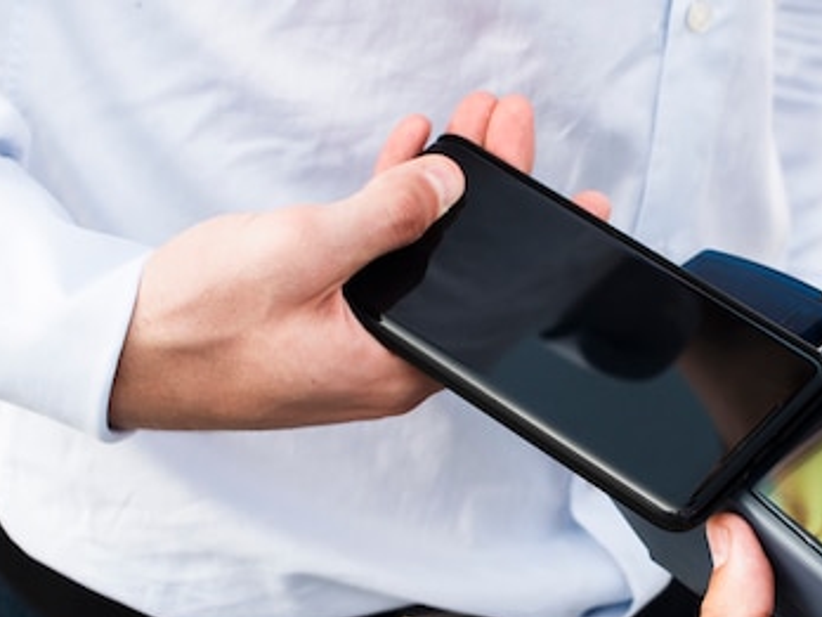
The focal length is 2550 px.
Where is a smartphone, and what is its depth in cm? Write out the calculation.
Pixel: (586, 343)
Endpoints: (402, 249), (771, 443)
Apparent size = sqrt((771 - 402)^2 + (443 - 249)^2) = 417 px
Real size ≈ 15.3 cm
Distance from the camera = focal length * real size / apparent size = 2550 * 15.3 / 417 = 93.6 cm
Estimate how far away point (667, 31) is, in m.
0.968
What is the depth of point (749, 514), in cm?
91.4
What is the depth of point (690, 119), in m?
0.982
